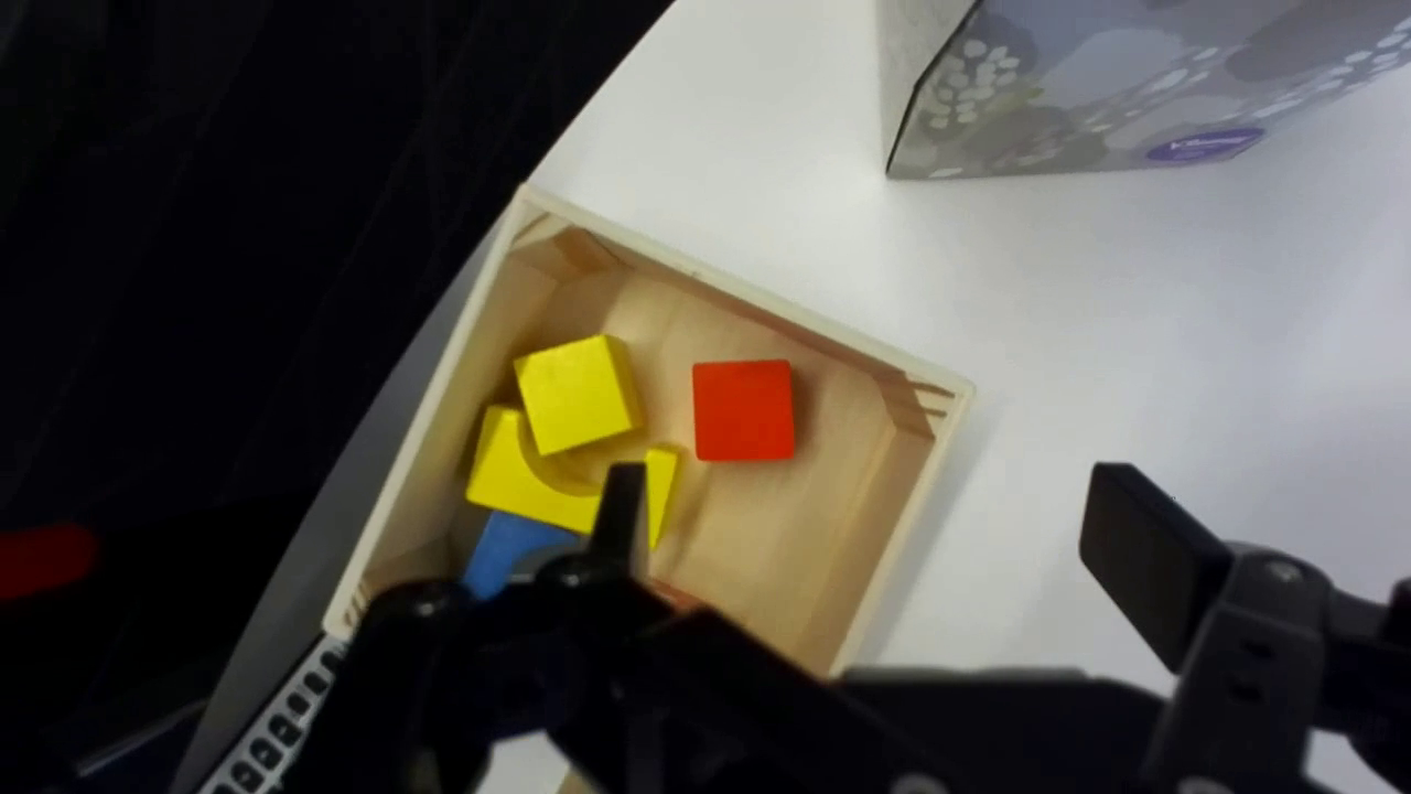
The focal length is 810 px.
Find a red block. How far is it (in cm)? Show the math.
Location: (742, 389)
Edges: (742, 362), (745, 460)
Apparent size = √((745 − 742)² + (460 − 362)²) = 98 px
True size ≈ 2.9 cm
Depth = focal length × true size ÷ apparent size = 810 × 2.9 ÷ 98 = 24.0 cm
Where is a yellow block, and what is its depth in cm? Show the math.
Location: (575, 376)
Edges: (566, 344), (593, 440)
Apparent size = √((593 − 566)² + (440 − 344)²) = 100 px
True size ≈ 2.9 cm
Depth = focal length × true size ÷ apparent size = 810 × 2.9 ÷ 100 = 23.5 cm
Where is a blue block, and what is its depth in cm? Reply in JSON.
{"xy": [516, 536], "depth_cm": 25.5}
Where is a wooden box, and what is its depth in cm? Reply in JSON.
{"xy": [786, 527], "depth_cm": 26.5}
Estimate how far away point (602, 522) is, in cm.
13.1
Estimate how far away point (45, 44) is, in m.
0.139
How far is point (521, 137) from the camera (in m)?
1.074
